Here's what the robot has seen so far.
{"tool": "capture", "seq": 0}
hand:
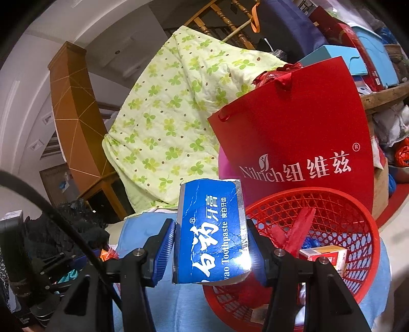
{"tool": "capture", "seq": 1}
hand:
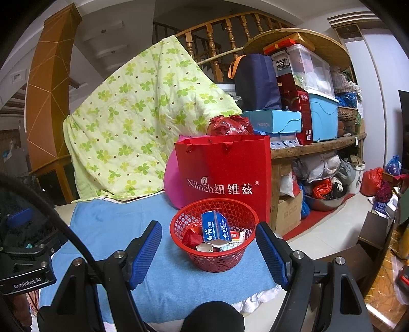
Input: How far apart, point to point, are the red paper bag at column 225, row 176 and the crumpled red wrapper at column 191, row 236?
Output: 21.4 cm
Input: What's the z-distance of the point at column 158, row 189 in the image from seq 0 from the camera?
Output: 105.7 cm
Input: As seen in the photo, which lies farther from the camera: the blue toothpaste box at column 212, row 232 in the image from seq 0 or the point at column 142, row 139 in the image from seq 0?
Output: the point at column 142, row 139 in the image from seq 0
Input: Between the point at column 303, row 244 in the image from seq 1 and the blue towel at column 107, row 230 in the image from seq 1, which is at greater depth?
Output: the point at column 303, row 244 in the image from seq 1
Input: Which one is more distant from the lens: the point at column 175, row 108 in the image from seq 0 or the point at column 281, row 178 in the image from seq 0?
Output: the point at column 175, row 108 in the image from seq 0
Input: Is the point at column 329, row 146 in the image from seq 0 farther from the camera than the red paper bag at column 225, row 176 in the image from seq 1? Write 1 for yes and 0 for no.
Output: 0
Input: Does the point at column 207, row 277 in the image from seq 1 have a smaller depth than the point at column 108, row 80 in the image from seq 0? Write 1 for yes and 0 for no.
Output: 1
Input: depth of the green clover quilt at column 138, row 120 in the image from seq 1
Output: 113.6 cm
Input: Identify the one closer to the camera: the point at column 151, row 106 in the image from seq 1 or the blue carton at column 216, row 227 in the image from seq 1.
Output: the blue carton at column 216, row 227 in the image from seq 1
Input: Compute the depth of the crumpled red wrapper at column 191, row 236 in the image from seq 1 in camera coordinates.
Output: 36.9 cm
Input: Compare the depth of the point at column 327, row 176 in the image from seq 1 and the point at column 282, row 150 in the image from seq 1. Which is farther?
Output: the point at column 327, row 176 in the image from seq 1
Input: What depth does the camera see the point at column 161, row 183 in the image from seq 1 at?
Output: 115.1 cm
